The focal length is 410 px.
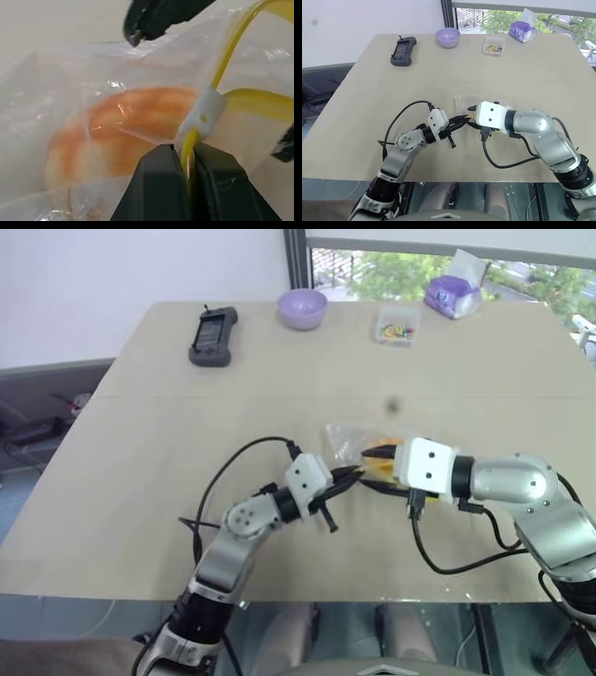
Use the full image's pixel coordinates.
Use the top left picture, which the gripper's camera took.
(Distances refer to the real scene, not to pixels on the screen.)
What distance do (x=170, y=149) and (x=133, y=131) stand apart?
0.214 ft

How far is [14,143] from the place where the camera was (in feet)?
0.677

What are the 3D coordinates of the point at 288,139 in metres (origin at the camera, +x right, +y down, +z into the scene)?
(0.030, 0.006, 0.089)

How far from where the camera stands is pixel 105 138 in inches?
6.23

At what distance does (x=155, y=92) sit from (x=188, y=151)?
0.083 metres

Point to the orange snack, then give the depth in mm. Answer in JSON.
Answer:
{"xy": [120, 129], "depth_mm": 156}

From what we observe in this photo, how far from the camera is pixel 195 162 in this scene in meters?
0.083

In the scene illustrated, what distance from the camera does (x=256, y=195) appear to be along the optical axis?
0.072 m

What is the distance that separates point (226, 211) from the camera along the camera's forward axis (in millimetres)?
68

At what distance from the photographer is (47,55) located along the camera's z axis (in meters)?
0.300

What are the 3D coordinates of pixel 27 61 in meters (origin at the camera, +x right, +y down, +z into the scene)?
(-0.086, -0.035, 0.296)

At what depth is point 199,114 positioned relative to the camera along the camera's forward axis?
92 mm

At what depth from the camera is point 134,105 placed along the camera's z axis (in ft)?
0.541
